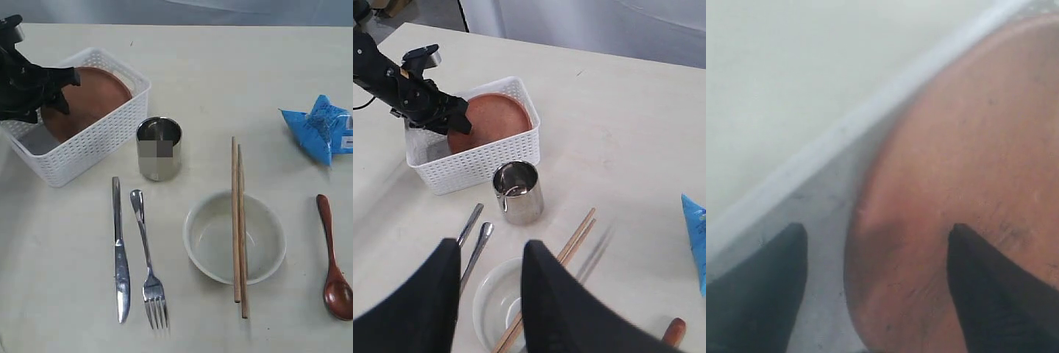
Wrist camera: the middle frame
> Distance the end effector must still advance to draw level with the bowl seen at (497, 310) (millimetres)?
288 mm
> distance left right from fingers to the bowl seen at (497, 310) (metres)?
right: 0.021 m
